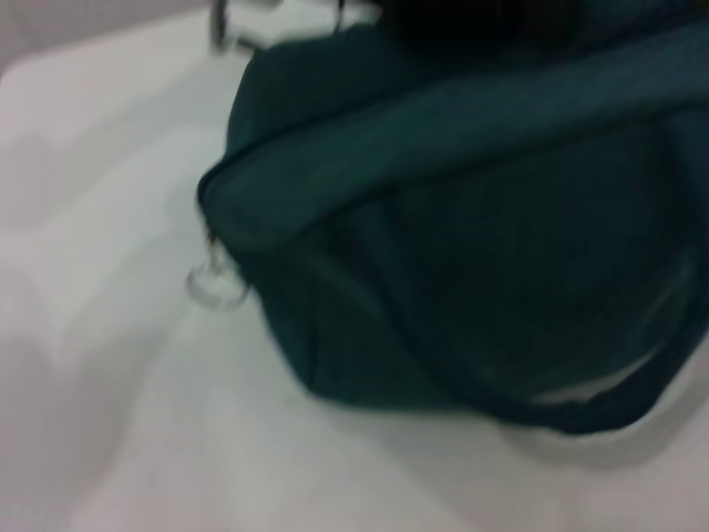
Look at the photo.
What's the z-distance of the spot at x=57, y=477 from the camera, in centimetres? 35 cm.
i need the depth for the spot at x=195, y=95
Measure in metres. 0.56 m.
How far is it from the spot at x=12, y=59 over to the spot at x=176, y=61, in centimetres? 84 cm.
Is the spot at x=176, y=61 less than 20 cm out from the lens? No.
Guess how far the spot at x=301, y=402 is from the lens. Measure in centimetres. 36 cm.
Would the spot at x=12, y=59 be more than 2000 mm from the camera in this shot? No.
